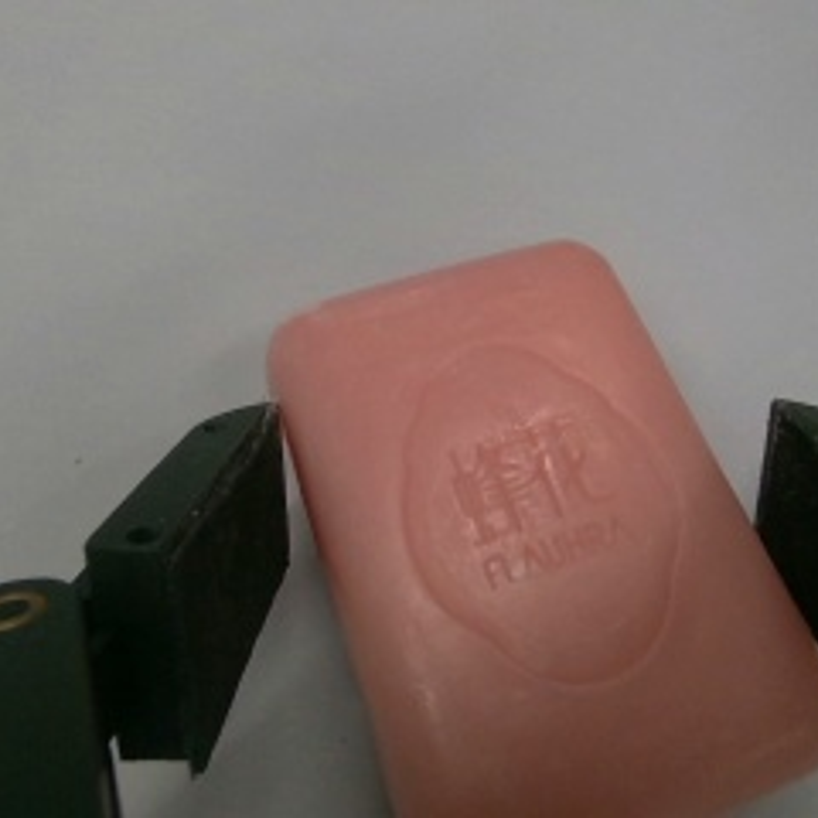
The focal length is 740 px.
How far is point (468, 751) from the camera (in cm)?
7.8
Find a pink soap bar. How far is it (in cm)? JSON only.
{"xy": [594, 679], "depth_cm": 8.1}
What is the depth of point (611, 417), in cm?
9.4
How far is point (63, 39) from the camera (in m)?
0.161
